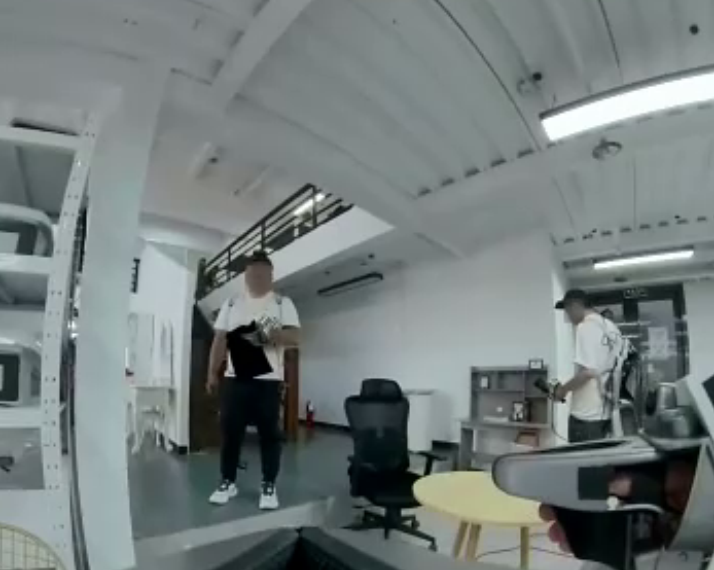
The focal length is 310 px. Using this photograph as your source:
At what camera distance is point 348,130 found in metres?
2.30

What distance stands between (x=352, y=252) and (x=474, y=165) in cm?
166.4

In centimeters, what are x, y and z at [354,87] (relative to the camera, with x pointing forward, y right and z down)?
(193.5, 2.4, -124.8)

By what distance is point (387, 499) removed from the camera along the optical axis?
153.3 cm

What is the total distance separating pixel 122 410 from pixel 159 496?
1.07 metres

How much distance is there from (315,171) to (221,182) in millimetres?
6461

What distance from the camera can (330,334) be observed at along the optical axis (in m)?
5.36

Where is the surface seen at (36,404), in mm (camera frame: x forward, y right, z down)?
(612, -1004, 312)

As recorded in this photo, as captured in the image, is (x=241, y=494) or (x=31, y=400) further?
(x=241, y=494)

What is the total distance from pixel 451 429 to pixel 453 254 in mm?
2125

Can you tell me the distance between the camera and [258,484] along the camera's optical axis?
1.95m

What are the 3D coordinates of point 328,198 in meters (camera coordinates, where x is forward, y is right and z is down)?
(4.571, -0.386, -1.245)

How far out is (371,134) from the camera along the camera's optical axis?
92.56 inches

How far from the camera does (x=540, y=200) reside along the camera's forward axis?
3.08 m

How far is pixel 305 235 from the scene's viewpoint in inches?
170.37

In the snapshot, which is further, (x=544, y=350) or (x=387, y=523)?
(x=544, y=350)

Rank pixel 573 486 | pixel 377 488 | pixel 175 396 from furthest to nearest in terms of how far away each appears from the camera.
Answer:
pixel 175 396, pixel 377 488, pixel 573 486

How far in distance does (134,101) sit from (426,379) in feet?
13.06

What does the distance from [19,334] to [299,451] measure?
10.200 ft

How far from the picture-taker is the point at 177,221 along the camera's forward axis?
7.30m

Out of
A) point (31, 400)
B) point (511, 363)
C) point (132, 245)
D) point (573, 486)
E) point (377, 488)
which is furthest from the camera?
point (511, 363)

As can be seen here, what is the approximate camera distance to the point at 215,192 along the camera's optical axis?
7.72m

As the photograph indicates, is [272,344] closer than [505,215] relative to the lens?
Yes
